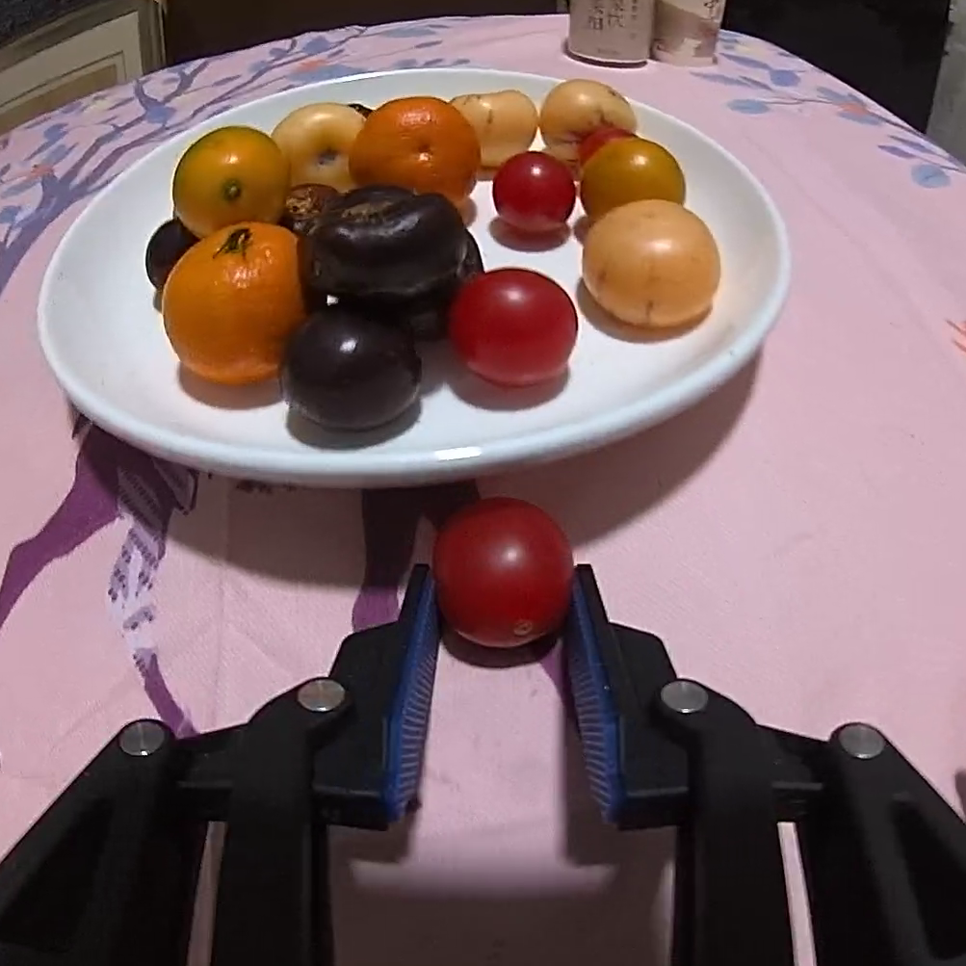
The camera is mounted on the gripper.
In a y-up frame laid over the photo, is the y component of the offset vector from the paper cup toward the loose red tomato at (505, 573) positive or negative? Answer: Negative.
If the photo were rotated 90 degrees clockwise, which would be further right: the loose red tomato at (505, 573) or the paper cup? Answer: The paper cup.
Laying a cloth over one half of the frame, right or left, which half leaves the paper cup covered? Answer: Right.
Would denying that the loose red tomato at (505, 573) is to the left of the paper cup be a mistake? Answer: Yes.
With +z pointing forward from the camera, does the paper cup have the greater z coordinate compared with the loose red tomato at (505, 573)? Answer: Yes.
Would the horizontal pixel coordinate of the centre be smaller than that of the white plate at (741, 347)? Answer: Yes.
